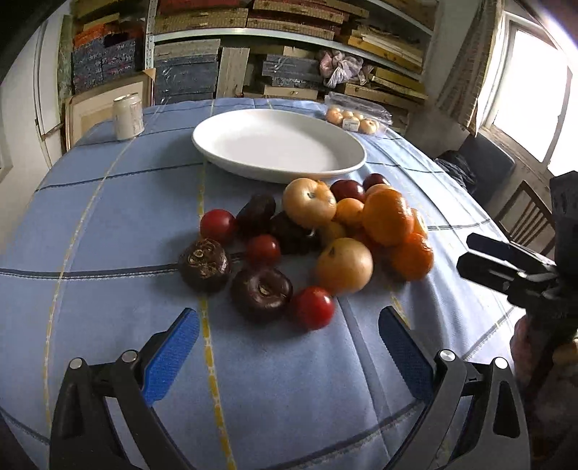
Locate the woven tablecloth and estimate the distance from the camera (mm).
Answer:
[108, 217], 185 mm

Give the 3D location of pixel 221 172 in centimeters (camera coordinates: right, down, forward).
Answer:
(-8.8, -9.4, 26.4)

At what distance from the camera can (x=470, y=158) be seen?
971mm

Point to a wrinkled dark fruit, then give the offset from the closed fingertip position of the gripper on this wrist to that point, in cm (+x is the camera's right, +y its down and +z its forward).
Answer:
(204,265), offset (-6.1, -2.1, 1.9)

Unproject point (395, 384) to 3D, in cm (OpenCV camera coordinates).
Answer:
(7.8, 10.3, 12.9)

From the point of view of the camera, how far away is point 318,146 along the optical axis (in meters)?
0.352

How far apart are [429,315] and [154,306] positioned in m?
0.237

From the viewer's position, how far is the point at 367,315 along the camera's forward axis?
166mm

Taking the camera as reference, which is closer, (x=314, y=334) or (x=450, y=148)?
(x=314, y=334)

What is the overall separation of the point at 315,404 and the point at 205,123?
0.374 meters

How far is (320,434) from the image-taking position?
0.334ft

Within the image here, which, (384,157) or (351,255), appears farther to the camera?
(384,157)

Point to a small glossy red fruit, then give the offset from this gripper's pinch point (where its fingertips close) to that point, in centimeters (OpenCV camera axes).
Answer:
(313, 307), offset (1.5, 0.5, 0.7)

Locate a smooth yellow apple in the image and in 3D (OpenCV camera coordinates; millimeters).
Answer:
[344,266], at (37, 14, 150)

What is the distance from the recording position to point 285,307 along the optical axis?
0.488 ft

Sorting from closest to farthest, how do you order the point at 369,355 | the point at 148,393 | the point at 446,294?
the point at 148,393
the point at 369,355
the point at 446,294

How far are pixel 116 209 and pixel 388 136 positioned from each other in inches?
25.03

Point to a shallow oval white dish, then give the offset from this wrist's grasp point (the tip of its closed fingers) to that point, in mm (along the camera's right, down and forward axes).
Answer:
(278, 145), offset (-19, -199, 205)

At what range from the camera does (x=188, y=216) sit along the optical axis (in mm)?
205

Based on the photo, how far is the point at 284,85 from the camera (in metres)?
1.109

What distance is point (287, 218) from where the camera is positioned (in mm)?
188

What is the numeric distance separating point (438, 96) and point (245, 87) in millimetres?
1399
